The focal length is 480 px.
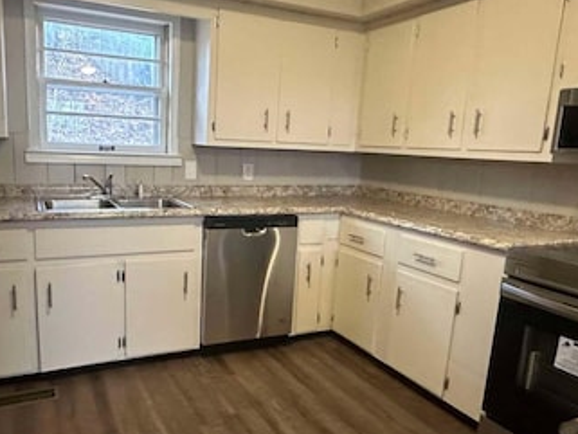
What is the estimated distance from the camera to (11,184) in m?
2.72

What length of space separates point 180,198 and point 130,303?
846 millimetres

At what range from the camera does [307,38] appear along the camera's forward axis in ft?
11.0

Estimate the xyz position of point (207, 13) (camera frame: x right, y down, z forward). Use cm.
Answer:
(-52, -126, 299)

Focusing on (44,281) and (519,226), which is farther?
(519,226)

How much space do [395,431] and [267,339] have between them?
1.06 m

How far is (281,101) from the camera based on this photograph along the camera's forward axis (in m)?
3.31

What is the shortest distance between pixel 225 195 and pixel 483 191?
1.68m

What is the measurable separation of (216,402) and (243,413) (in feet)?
0.54

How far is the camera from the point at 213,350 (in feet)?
9.78

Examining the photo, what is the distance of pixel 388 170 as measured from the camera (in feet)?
12.5

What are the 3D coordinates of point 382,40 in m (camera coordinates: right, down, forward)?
(0.61, -1.20, 3.43)

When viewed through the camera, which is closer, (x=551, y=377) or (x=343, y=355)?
(x=551, y=377)

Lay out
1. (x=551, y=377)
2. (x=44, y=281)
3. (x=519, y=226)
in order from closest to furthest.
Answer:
(x=551, y=377), (x=44, y=281), (x=519, y=226)

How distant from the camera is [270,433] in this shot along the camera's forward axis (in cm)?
220

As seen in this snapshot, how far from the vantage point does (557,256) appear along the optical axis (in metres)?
2.03

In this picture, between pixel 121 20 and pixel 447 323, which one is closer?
pixel 447 323

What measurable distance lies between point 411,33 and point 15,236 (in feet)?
8.61

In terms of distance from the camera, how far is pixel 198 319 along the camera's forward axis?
2.89 meters

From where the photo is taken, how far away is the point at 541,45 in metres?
2.46

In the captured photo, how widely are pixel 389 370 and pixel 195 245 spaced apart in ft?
4.48

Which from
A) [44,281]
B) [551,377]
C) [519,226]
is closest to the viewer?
[551,377]

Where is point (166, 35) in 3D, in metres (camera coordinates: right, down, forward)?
(-0.84, -1.21, 3.19)
